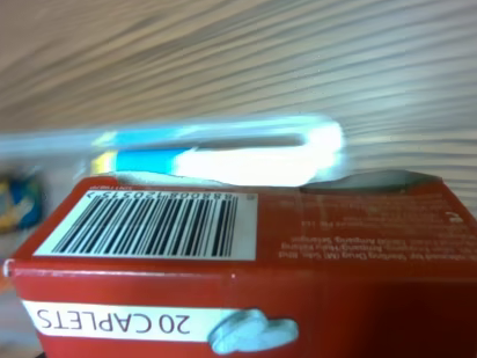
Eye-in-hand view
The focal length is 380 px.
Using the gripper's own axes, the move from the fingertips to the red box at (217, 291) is 0.5 cm to the left, 3.7 cm up and 3.1 cm back.
